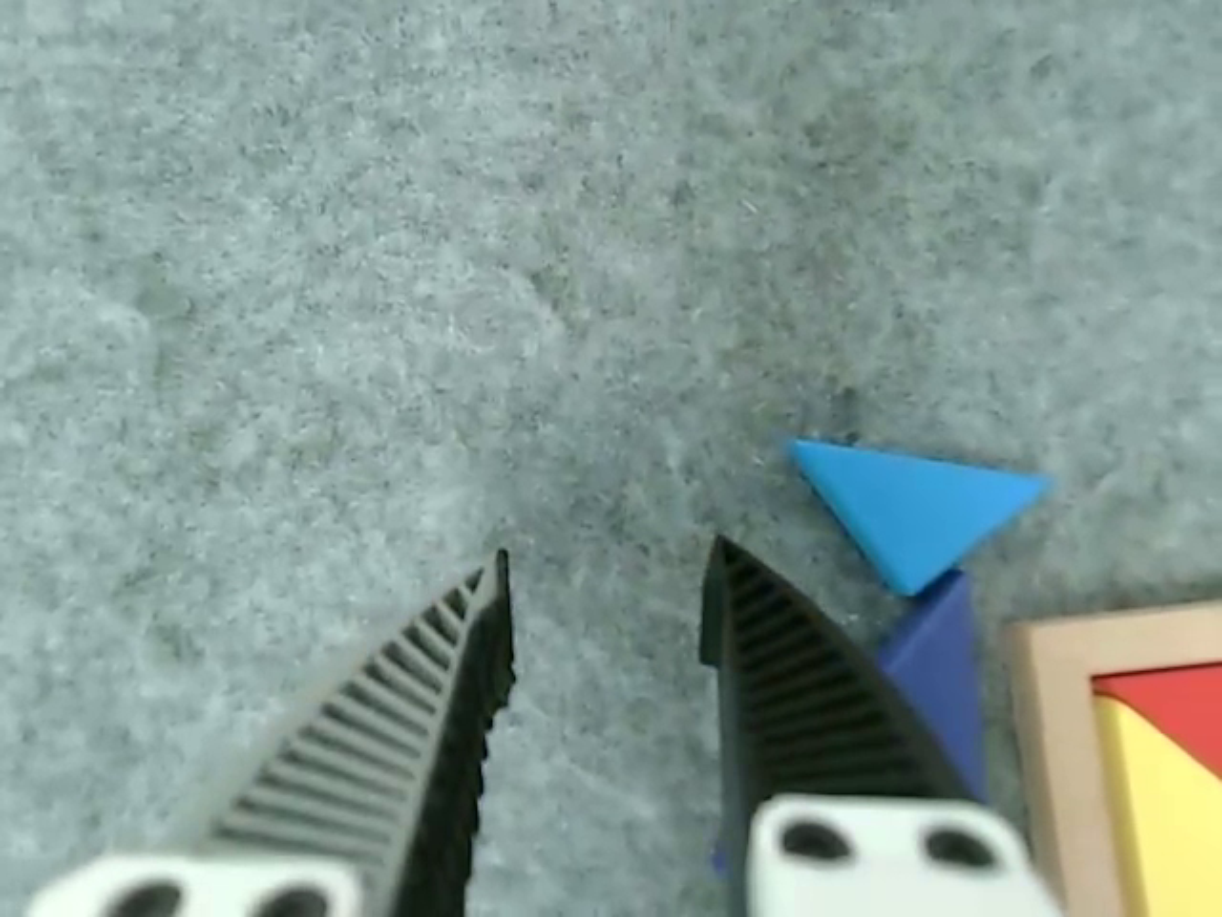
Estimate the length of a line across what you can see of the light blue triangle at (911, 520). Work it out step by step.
Real size ≈ 2.4 cm
Opposite edges: (900, 592), (921, 458)
Size in pixels = √((921 - 900)² + (592 - 458)²) = 136 px
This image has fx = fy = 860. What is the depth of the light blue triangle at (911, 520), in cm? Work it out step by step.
Distance = focal length · real size / size in pixels = 860 · 2.4 / 136 = 15.2 cm
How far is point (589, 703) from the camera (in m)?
0.153
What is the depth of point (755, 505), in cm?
16.0
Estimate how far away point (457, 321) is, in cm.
16.2
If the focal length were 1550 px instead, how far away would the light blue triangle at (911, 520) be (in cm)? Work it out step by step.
Distance = focal length · real size / size in pixels = 1550 · 2.4 / 136 = 27.4 cm
